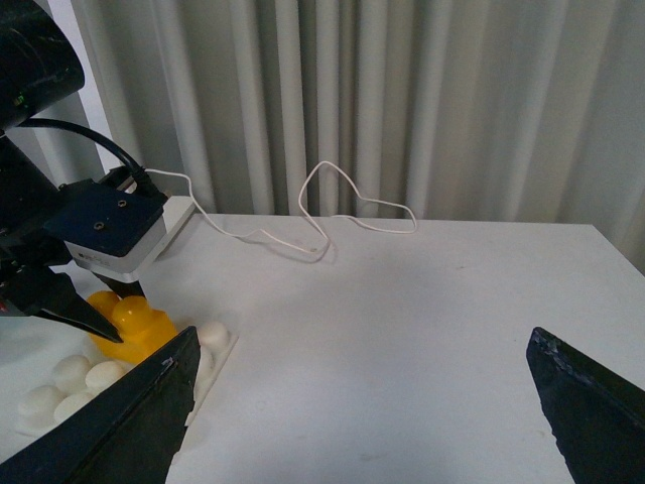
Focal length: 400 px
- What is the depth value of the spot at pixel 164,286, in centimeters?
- 45.2 cm
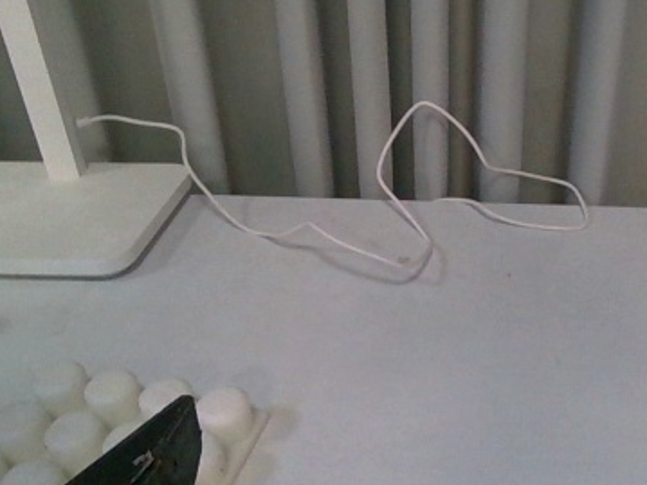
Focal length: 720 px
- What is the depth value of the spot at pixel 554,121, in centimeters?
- 58.6 cm
